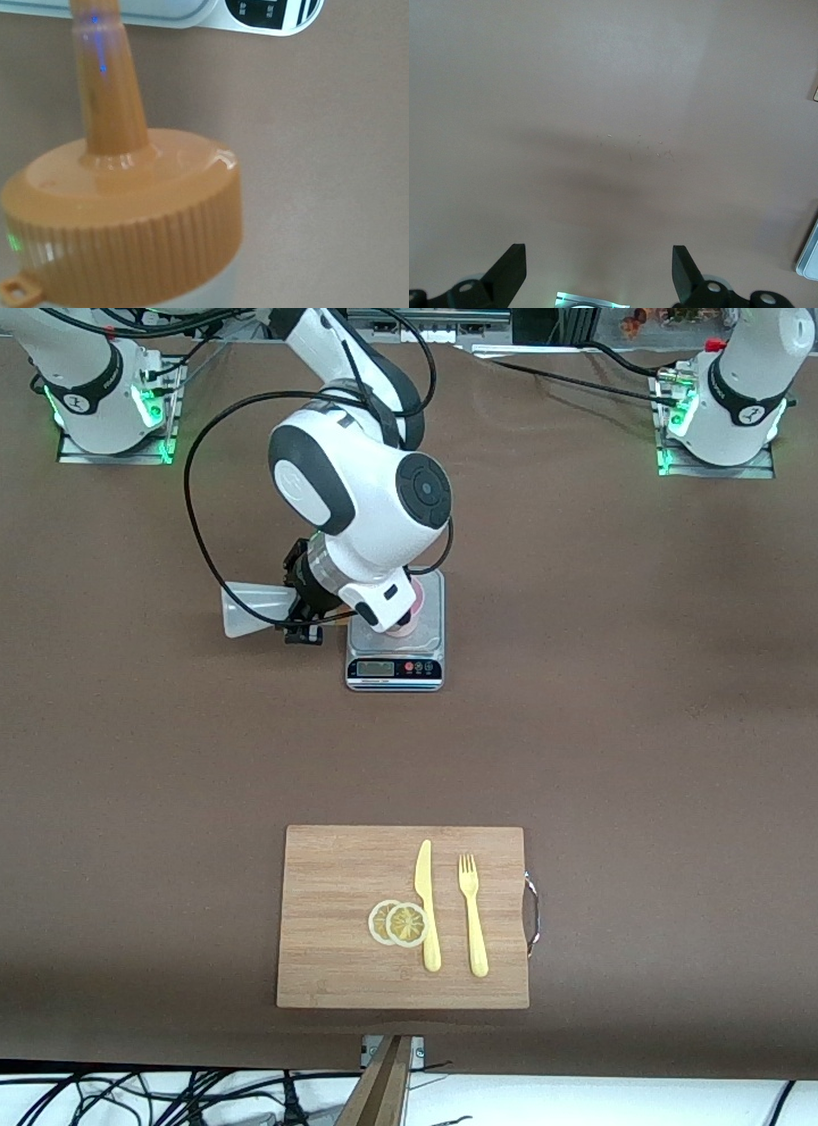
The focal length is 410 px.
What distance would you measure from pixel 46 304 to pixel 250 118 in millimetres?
222

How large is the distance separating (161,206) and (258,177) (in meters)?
0.188

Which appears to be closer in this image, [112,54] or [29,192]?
[29,192]

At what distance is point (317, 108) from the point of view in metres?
0.270

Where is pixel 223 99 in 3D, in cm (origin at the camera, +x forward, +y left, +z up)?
(27.3, -1.2, 3.6)

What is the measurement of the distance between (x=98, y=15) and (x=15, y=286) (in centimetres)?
17.5

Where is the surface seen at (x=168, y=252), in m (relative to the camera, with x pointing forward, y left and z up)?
(0.087, 0.008, -0.021)

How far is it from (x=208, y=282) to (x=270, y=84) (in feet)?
0.473

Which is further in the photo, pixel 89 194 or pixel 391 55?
pixel 391 55

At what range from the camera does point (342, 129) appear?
10.87 inches

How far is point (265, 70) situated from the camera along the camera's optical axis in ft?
0.850

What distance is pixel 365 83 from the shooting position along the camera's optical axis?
0.257m

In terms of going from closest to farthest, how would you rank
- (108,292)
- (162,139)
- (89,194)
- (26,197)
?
(108,292), (89,194), (26,197), (162,139)

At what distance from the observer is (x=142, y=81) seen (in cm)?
27.1

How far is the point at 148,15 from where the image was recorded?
0.694 ft

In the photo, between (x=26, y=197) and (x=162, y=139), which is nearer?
(x=26, y=197)

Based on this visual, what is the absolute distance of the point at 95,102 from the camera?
26.4cm

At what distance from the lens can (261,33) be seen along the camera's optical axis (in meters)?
0.225

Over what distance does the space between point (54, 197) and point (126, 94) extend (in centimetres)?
17.8

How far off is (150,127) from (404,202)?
0.653 ft

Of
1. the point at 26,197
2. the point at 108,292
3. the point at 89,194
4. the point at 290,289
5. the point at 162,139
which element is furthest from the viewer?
the point at 290,289

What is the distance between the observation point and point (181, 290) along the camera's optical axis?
0.296ft

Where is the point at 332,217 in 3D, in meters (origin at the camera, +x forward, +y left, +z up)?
(0.321, -0.102, -0.051)
